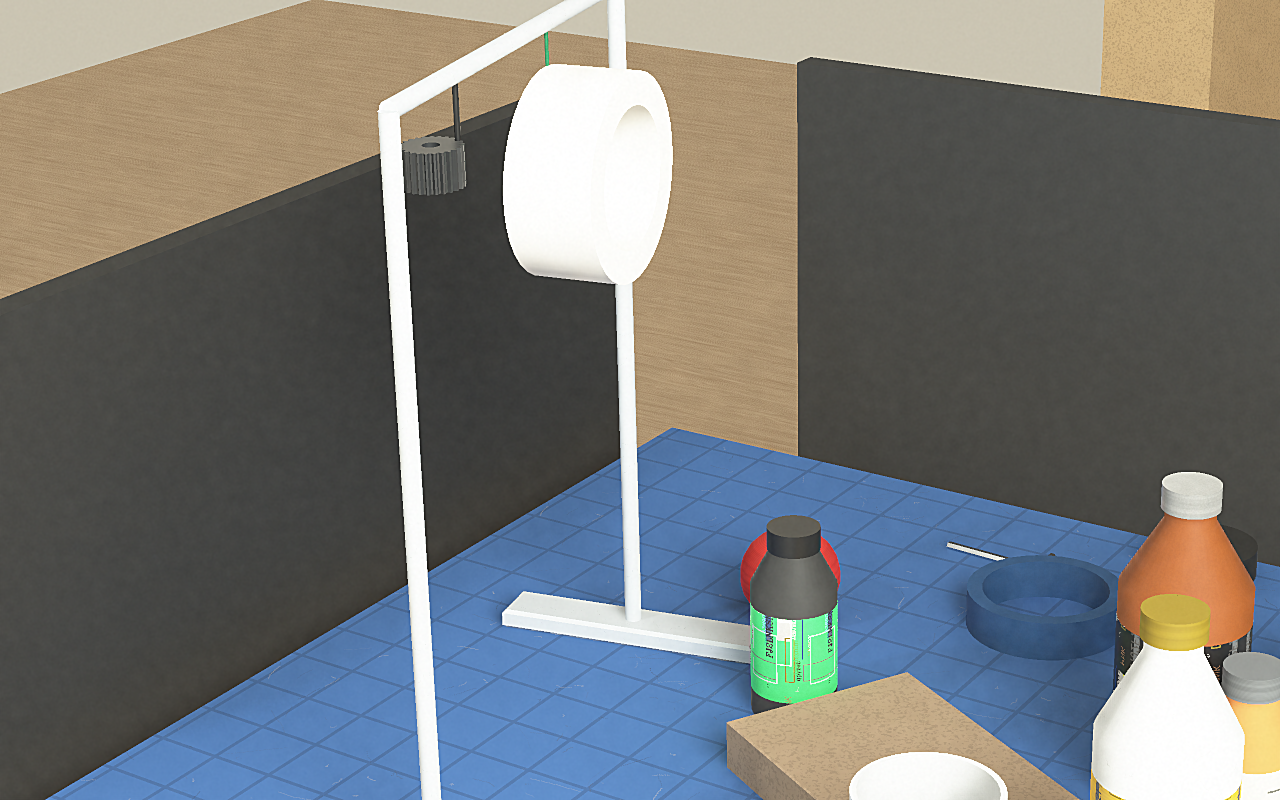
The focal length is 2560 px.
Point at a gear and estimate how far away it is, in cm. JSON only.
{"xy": [433, 165], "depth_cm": 121.5}
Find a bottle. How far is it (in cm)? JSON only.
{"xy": [793, 617], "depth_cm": 141.1}
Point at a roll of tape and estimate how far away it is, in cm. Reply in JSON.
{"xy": [573, 169], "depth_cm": 127.7}
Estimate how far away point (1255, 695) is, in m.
1.23
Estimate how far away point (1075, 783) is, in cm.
137.1
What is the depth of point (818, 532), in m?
1.41
